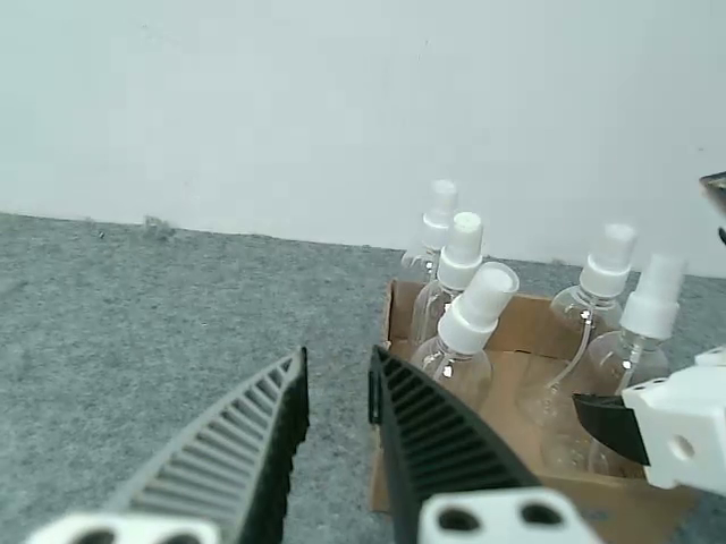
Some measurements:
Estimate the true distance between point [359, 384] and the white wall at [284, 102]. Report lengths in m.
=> 0.243 m
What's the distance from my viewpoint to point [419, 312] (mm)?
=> 315 mm
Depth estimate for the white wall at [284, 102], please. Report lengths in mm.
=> 431 mm
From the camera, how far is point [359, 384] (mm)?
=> 347 mm
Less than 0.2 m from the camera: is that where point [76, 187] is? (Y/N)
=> N
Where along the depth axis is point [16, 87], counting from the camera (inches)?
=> 17.0 in
